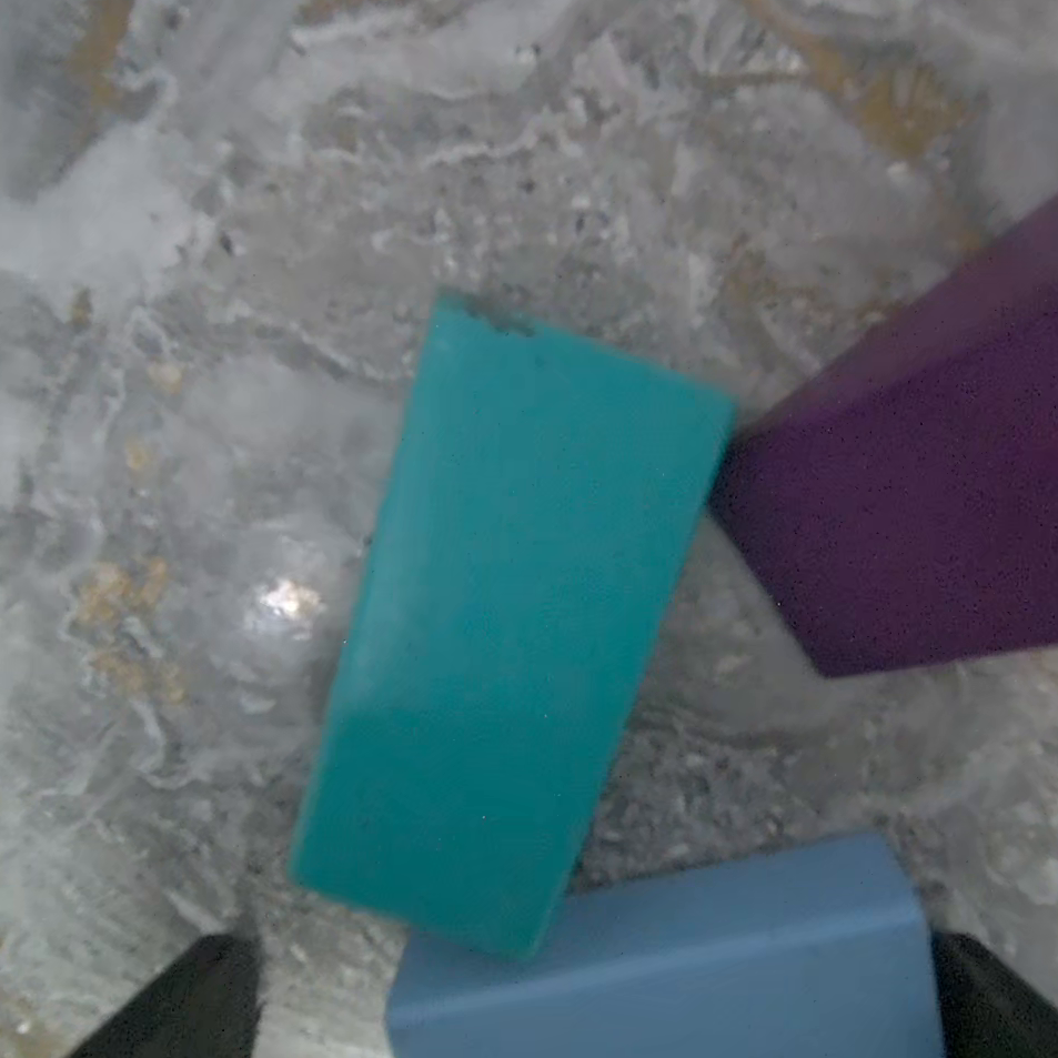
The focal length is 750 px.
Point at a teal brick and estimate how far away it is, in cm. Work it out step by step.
Pixel: (557, 443)
Edges: (363, 585), (638, 681)
Apparent span = √((638 - 363)² + (681 - 585)²) = 291 px
Physical span ≈ 2.8 cm
Depth = focal length · physical span / apparent span = 750 · 2.8 / 291 = 7.2 cm
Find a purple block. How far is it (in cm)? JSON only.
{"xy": [1024, 475], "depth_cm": 6.1}
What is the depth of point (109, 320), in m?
0.08
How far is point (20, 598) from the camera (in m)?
0.09
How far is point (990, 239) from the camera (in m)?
0.08
